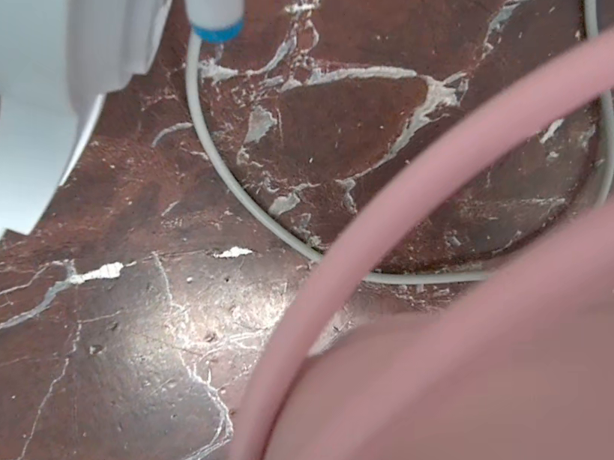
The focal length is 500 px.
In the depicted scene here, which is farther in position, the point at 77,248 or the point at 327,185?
the point at 327,185

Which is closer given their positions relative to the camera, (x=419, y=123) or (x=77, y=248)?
(x=77, y=248)

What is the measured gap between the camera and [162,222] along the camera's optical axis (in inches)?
7.52

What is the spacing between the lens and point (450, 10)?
19.7cm

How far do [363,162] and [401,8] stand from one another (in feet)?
0.181

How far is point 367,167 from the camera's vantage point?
0.208m

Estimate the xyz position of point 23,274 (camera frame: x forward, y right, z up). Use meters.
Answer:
(0.182, -0.109, -0.016)

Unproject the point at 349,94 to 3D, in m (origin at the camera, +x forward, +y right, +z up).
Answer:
(0.196, 0.015, 0.049)

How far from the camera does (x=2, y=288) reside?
18.1 centimetres

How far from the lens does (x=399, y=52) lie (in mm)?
196

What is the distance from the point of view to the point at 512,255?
244 millimetres

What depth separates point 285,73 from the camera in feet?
0.610

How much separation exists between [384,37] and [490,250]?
0.104 metres

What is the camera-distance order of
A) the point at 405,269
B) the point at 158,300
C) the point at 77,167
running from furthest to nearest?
the point at 405,269 > the point at 158,300 > the point at 77,167

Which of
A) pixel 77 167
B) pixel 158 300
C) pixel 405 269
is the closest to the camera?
pixel 77 167

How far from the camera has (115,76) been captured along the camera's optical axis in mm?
107

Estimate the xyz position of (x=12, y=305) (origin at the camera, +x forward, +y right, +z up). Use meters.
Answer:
(0.184, -0.115, -0.027)

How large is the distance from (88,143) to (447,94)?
0.458 feet

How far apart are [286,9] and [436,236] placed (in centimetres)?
11.0

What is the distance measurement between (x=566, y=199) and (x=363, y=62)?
4.52 inches

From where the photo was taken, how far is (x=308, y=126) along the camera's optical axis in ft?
0.641

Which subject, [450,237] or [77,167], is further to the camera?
[450,237]

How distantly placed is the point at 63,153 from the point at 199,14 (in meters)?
0.060
